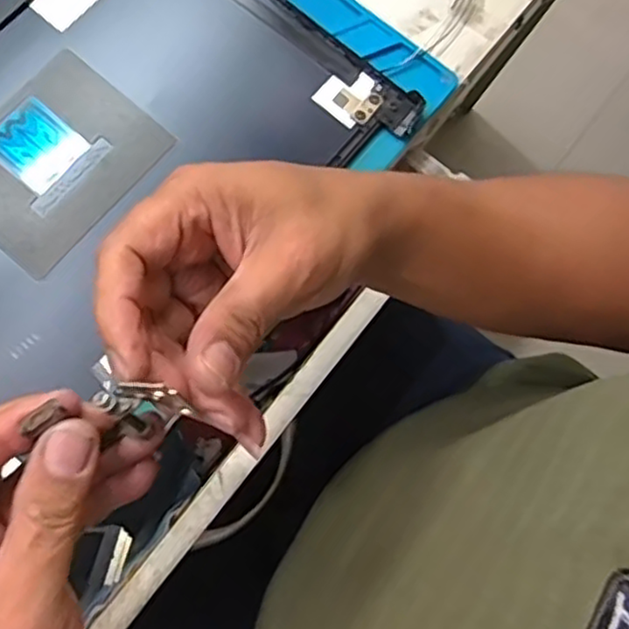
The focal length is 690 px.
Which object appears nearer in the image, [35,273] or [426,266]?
[426,266]

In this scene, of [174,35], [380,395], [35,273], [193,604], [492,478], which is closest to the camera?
[492,478]

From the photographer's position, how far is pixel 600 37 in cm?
134.2

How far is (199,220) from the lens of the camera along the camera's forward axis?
0.868ft

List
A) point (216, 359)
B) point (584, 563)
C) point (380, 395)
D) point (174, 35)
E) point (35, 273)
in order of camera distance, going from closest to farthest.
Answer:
point (216, 359) < point (584, 563) < point (35, 273) < point (174, 35) < point (380, 395)

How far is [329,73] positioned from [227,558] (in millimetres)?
367

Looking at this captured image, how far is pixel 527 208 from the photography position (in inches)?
14.24

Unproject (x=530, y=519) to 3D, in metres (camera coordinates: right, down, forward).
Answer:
(0.087, 0.082, 0.308)

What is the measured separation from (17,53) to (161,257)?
24.6cm

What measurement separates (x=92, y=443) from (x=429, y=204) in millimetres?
182

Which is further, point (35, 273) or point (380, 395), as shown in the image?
point (380, 395)

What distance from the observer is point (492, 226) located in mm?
343

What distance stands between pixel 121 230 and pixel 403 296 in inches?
6.64

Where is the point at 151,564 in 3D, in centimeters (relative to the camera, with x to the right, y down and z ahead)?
(-9.3, 13.9, 39.7)

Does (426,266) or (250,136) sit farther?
(250,136)

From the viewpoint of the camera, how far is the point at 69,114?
40.5cm

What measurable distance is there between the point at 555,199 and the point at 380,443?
19.1 cm

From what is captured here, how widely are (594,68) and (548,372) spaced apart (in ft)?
3.27

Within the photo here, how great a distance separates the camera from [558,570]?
28.1cm

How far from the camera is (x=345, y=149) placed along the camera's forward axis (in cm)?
43.0

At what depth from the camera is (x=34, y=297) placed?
15.21 inches

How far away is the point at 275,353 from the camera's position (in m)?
0.49

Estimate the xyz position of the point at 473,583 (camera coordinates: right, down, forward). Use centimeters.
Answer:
(6.4, 11.1, 31.3)
